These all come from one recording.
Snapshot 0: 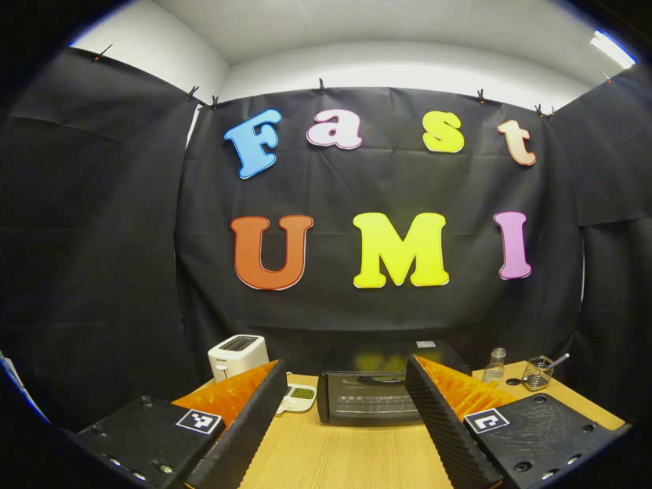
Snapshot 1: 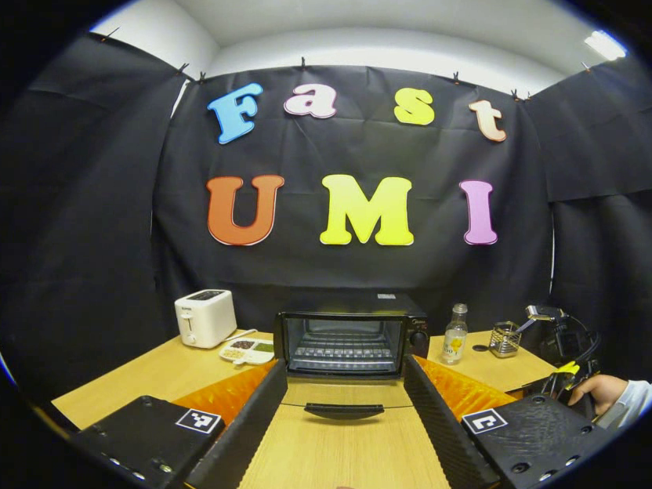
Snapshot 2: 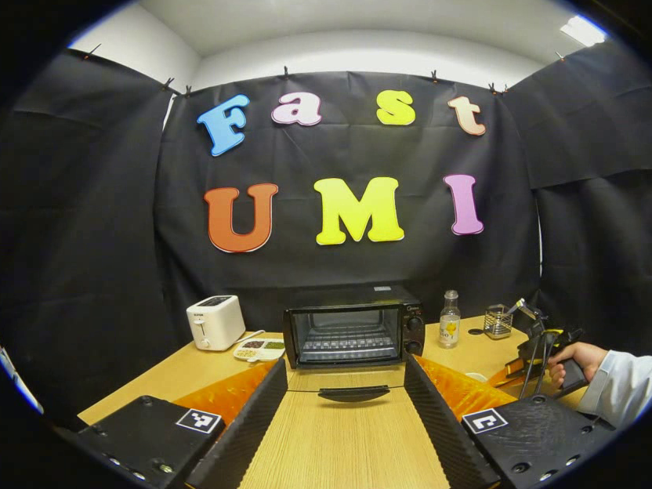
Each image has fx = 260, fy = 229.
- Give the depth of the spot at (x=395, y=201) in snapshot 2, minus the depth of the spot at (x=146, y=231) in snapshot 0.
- 23.0 cm
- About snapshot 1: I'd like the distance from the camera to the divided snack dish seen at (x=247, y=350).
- 60.2 cm
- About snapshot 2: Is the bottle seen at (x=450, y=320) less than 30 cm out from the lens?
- no
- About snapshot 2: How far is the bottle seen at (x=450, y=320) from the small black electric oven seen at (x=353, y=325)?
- 30.5 cm
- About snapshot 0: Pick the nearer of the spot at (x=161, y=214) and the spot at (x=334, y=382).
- the spot at (x=334, y=382)
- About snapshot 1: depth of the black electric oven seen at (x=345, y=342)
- 63.3 cm
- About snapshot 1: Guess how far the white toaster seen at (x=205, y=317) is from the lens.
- 60.0 cm
